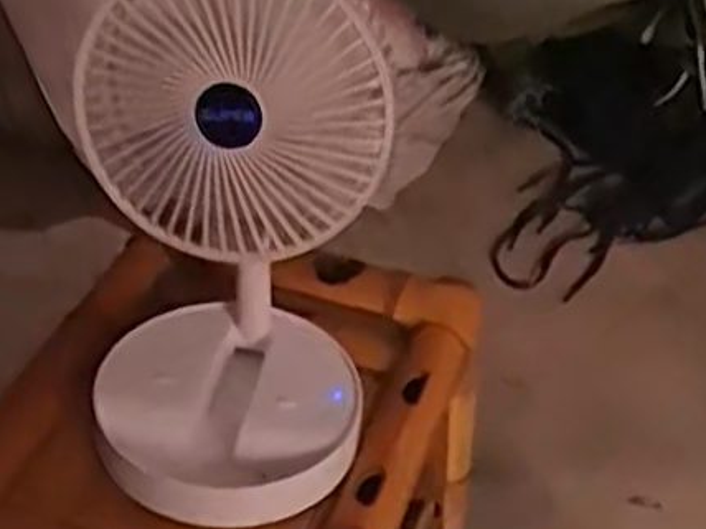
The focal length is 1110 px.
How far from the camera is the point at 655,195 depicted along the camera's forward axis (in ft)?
4.251

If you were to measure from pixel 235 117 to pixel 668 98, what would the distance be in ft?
2.553

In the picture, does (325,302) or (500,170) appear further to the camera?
(500,170)

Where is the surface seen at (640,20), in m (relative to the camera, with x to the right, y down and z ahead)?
(0.285, -0.243, 1.134)

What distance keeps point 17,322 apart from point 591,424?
0.595 meters

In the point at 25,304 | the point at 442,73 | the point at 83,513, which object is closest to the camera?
the point at 83,513

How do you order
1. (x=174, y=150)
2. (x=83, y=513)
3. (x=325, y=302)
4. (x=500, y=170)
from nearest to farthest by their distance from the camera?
(x=174, y=150) < (x=83, y=513) < (x=325, y=302) < (x=500, y=170)

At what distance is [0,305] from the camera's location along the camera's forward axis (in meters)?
1.147

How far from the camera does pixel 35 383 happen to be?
27.62 inches

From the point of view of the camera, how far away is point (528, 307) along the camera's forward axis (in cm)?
115.0

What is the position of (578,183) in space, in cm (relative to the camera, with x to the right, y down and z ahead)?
(25.8, -9.3, 130.9)

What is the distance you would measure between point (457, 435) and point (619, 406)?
20.3cm

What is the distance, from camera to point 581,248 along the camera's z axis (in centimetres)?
121.0

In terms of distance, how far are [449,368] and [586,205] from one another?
2.058 feet

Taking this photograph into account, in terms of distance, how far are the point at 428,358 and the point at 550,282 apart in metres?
0.477

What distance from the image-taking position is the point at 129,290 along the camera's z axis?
77.8cm

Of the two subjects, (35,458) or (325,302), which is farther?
(325,302)

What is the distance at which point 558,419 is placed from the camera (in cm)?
97.0

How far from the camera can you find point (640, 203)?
1302mm

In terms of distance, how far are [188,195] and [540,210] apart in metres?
0.762

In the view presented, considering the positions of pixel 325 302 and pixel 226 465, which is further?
pixel 325 302

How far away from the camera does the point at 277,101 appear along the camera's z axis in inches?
21.79

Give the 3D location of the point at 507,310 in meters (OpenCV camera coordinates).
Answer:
(0.155, 0.047, 1.142)
